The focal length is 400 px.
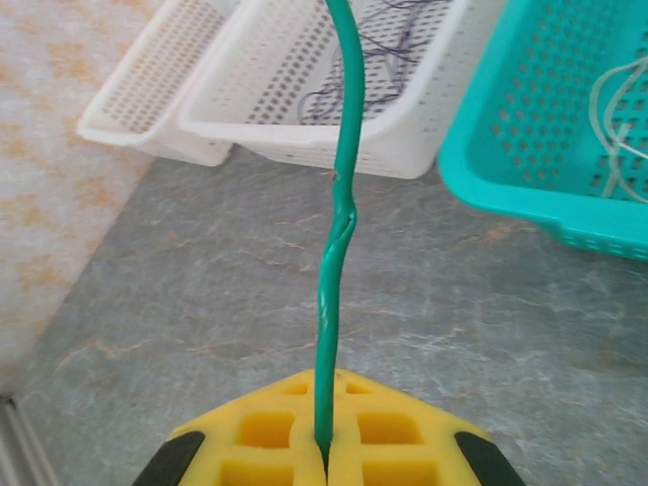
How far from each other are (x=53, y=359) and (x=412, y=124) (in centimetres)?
53.4

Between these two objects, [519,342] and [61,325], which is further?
[61,325]

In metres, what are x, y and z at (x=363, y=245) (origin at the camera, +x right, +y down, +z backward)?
(0.029, 0.005, -0.325)

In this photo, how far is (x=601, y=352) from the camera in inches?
8.20

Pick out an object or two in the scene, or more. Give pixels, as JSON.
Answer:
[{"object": "green cable", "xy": [334, 253]}]

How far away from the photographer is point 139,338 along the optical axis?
1.404 feet

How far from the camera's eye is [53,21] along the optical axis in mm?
534

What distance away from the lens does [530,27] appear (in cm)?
21.1

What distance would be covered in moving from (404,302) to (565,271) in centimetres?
10.3

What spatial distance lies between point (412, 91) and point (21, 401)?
0.593 m

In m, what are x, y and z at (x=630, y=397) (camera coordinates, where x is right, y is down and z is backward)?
(0.150, 0.078, -0.194)

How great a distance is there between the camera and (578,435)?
0.198 m

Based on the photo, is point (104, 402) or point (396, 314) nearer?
point (396, 314)

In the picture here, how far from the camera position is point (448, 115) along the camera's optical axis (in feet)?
0.939

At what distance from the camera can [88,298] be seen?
0.530 m

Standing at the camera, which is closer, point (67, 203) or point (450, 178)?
point (450, 178)

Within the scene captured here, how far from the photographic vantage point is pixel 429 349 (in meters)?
0.257

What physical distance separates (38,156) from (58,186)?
4.8 centimetres
